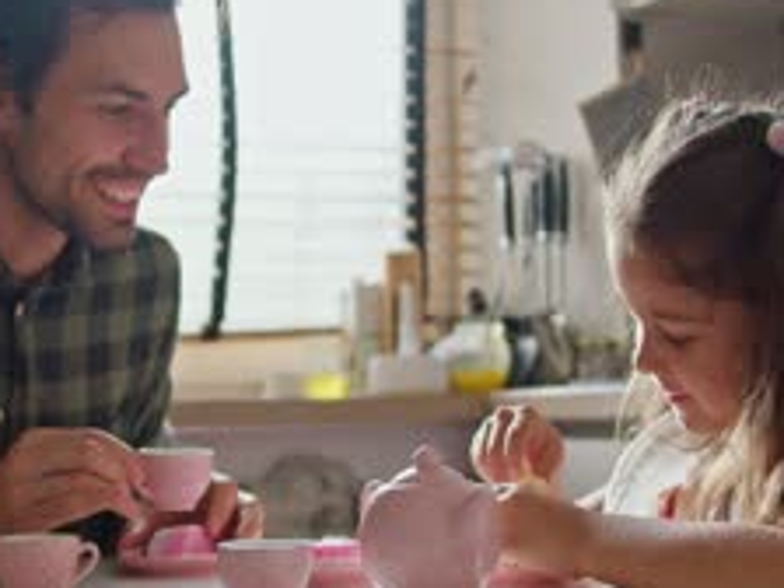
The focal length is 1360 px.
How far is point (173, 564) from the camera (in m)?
1.120
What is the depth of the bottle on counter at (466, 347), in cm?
277.0
